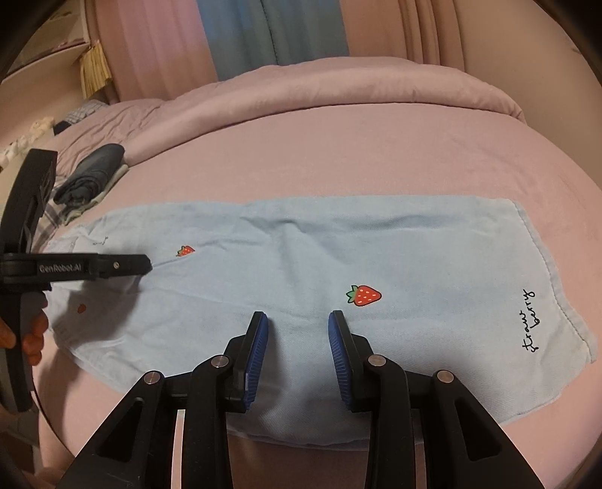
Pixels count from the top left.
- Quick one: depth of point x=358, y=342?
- 91 mm
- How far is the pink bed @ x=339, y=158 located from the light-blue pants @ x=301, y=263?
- 163 mm
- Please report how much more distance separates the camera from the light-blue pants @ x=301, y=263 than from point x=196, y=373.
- 86 mm
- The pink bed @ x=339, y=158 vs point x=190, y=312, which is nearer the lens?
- Point x=190, y=312
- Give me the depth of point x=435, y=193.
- 180 mm
